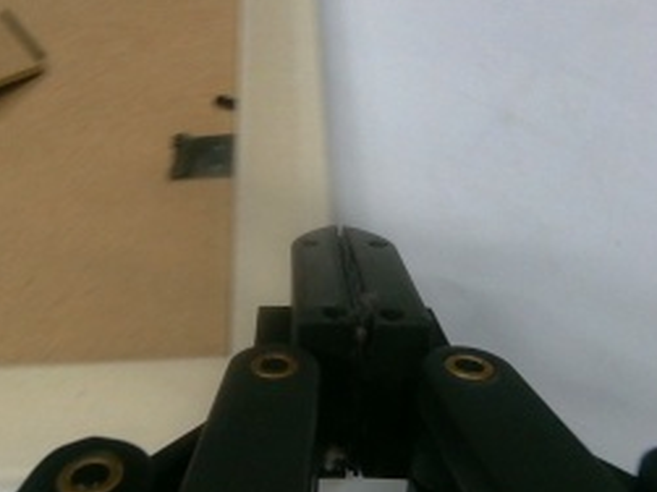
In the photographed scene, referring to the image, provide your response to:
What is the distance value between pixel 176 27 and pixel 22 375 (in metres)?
0.12

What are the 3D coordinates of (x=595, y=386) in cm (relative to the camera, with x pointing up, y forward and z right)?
(-3.1, 13.2, 5.9)

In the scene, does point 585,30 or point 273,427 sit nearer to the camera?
point 273,427

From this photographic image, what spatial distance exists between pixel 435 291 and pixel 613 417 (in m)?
0.05

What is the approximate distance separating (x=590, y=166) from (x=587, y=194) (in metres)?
0.01

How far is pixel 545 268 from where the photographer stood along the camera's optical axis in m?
0.15

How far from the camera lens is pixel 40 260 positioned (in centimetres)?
13.8

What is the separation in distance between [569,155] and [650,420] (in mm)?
73

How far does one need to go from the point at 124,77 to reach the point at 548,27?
0.448ft

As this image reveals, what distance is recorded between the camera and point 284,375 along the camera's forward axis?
7.0cm

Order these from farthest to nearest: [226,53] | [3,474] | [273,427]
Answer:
[226,53] → [3,474] → [273,427]

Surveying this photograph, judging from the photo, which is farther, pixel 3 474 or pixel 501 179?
pixel 501 179

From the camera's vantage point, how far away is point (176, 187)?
146mm

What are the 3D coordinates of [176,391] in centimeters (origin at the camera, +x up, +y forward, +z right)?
(-2.9, 11.0, -3.0)

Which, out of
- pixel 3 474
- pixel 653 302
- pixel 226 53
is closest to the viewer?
pixel 3 474

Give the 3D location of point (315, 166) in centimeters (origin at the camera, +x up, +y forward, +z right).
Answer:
(2.1, 14.9, -0.4)

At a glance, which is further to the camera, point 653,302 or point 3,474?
point 653,302

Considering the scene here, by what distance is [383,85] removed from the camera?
180mm

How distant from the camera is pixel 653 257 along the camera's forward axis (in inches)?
5.83

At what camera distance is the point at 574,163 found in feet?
0.54

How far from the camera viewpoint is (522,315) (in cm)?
14.1

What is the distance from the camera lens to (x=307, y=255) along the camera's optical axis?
3.73 inches

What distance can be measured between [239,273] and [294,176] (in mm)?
33
